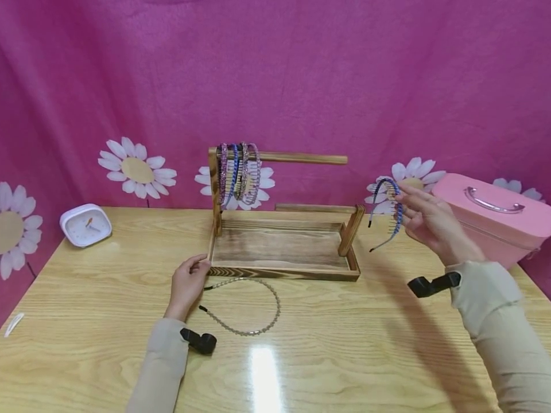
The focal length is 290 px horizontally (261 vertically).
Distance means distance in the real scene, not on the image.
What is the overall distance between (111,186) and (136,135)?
0.187 m

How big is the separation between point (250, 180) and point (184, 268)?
0.720 ft

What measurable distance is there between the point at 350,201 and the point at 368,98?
0.895ft

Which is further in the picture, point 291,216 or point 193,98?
point 291,216

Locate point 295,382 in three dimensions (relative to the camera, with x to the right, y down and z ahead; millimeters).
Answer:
(29, 296, 443)

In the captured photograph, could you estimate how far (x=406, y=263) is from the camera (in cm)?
65.1

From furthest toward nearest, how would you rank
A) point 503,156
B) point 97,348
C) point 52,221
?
1. point 503,156
2. point 52,221
3. point 97,348

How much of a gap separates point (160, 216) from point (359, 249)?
479 mm

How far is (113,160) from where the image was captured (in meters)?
0.602

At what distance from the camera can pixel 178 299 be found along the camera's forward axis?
45.6 centimetres

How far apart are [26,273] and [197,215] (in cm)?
37.4

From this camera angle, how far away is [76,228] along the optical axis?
56.1 centimetres

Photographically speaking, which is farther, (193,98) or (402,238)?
(402,238)

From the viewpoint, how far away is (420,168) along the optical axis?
0.686 m

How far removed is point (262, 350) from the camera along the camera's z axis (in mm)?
472

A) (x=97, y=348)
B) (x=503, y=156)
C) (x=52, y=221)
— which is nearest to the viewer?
(x=97, y=348)

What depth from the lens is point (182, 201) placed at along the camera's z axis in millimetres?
701

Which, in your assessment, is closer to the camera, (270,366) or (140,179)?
(270,366)

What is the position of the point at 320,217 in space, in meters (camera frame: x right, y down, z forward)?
(0.106, 0.029, 0.719)

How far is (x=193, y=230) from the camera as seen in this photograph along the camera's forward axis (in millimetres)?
667

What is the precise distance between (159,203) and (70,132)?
262mm

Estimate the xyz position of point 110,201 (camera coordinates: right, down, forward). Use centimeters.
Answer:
(-41.4, -1.3, 67.6)

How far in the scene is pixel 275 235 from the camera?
672 mm
